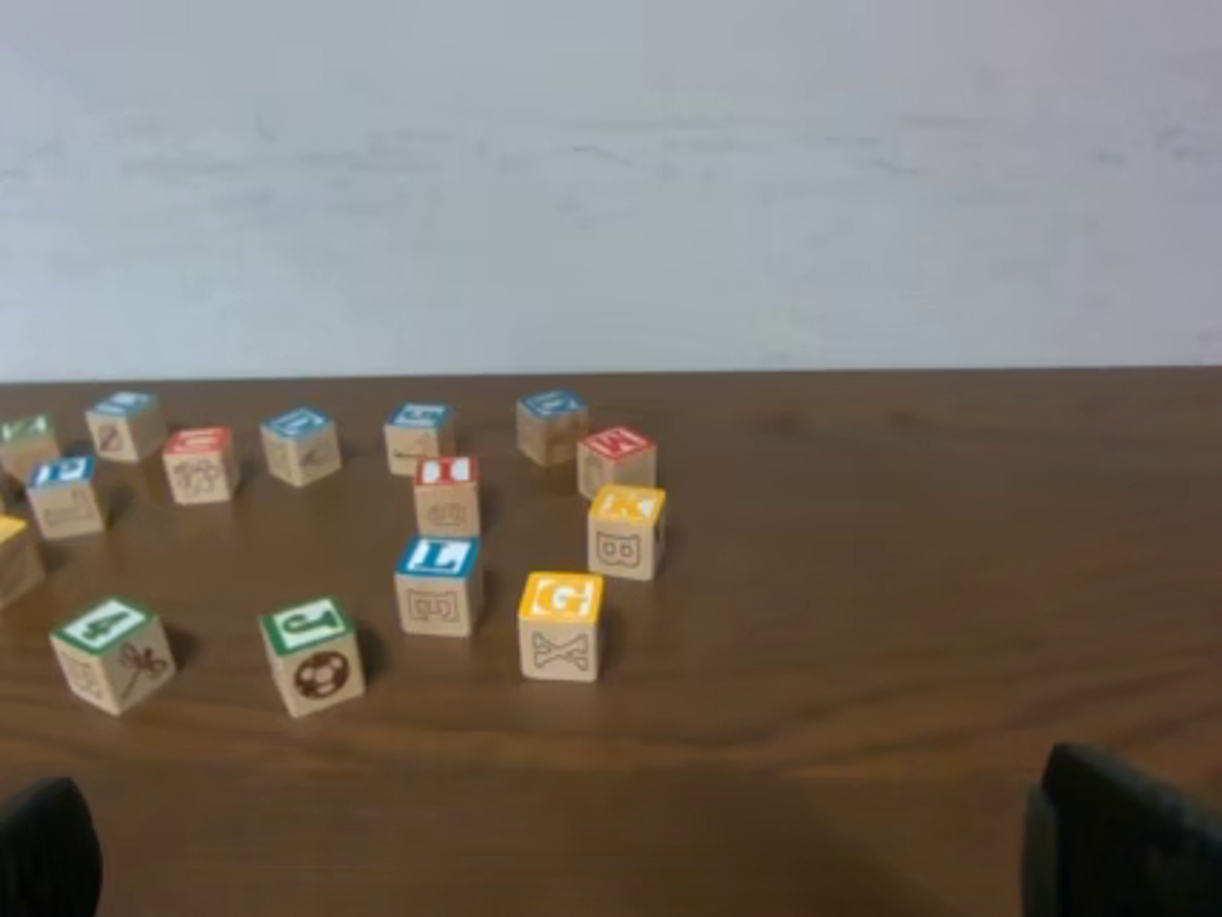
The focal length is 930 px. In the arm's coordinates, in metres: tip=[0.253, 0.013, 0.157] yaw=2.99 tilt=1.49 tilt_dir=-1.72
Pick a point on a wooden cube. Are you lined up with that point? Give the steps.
Wooden cube: pixel (109, 644)
Where the gripper would land, going straight down: below the picture
Gap right in the picture: about -0.168 m
Gap up in the picture: about 0.210 m
Picture right, in the arm's axes = (cos(yaw), sin(yaw)) = (cos(2.99), sin(2.99)) = (-0.989, 0.151)
Picture up, in the arm's axes = (-sin(yaw), cos(yaw)) = (-0.151, -0.989)
Move = gap right * picture right + gap up * picture up = -0.168 * (-0.989, 0.151) + 0.210 * (-0.151, -0.989) = (0.134, -0.233) m
Target = tip + move = (0.253, 0.013) + (0.134, -0.233) = (0.387, -0.220) m
Distance to move = sqrt(0.134^2 + (-0.233)^2) = 0.269 m
Lined up (within 0.02 m)? 0.269 >= 0.02, so no
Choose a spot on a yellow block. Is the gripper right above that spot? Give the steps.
Yellow block: pixel (561, 598)
Where the gripper would land, going straight down: below the picture
Gap right in the picture: about 0.000 m
Gap up in the picture: about 0.229 m
Picture right, in the arm's axes = (cos(yaw), sin(yaw)) = (cos(2.99), sin(2.99)) = (-0.989, 0.151)
Picture up, in the arm's axes = (-sin(yaw), cos(yaw)) = (-0.151, -0.989)
Move = gap right * picture right + gap up * picture up = 0.000 * (-0.989, 0.151) + 0.229 * (-0.151, -0.989) = (-0.035, -0.226) m
Target = tip + move = (0.253, 0.013) + (-0.035, -0.226) = (0.218, -0.213) m
Distance to move = sqrt((-0.035)^2 + (-0.226)^2) = 0.229 m
Lined up (within 0.02 m)? 0.229 >= 0.02, so no
